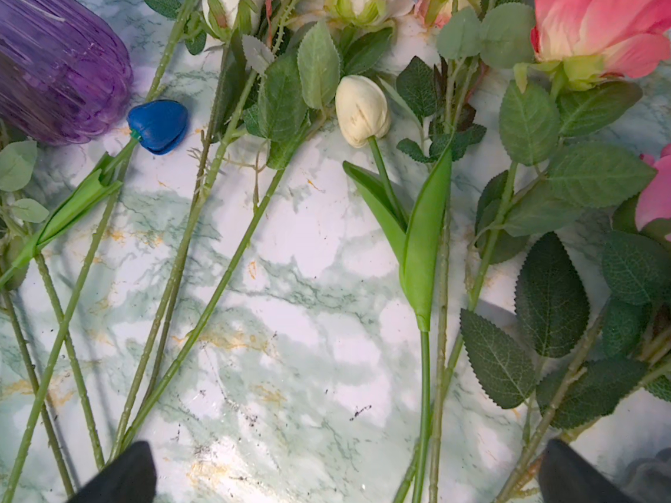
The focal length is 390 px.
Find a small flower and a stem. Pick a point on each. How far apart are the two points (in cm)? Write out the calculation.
Small flower: at (359, 96), depth ≈ 26.0 cm
Stem: at (41, 264), depth ≈ 29.6 cm
Difference across the image ≈ 26.0 cm
Depth difference = 29.6 − 26.0 = 3.6 cm
Total distance = √(difference across the image² + depth difference²) = √(26.0² + 3.6²) = 26.2 cm
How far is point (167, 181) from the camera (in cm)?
31.2
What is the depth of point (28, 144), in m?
0.307
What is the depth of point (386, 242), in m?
0.269
